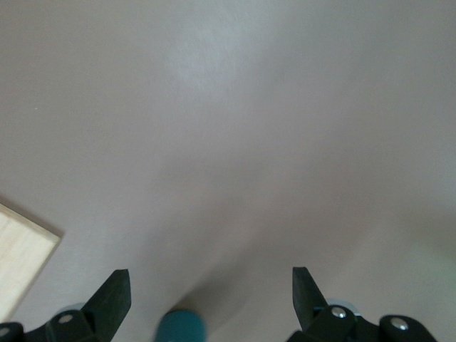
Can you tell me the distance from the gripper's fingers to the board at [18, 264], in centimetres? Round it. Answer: Looks like 35 centimetres.
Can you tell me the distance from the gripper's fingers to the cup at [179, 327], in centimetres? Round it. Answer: Looks like 27 centimetres.
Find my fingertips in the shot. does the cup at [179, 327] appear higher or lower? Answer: The cup at [179, 327] is lower in the shot.
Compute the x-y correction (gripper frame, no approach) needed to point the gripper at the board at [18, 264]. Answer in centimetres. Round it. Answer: Move 27 centimetres left and 9 centimetres down.
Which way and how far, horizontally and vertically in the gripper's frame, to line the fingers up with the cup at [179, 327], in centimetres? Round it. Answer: Go 6 centimetres left and 18 centimetres down.
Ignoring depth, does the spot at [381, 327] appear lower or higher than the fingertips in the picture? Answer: In the picture, the spot at [381, 327] appears lower than the fingertips.
